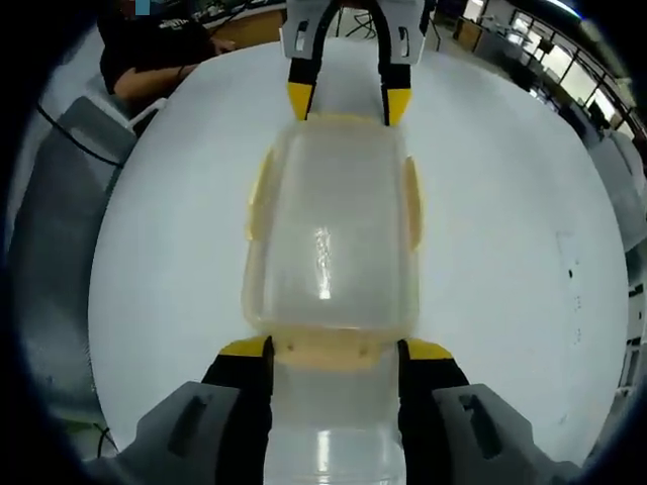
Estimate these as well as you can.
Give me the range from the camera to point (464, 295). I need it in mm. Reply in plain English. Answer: Along the camera's viewing axis, point (464, 295) is 128 mm out.
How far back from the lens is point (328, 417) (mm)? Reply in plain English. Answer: From the viewpoint of this photo, point (328, 417) is 105 mm away.
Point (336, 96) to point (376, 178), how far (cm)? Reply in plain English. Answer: The estimated distance from point (376, 178) to point (336, 96) is 12.3 cm.
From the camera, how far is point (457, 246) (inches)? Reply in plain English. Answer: Point (457, 246) has a depth from the camera of 5.5 in.
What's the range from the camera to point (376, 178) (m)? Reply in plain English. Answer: In this image, the depth of point (376, 178) is roughly 0.157 m.
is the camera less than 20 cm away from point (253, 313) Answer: yep
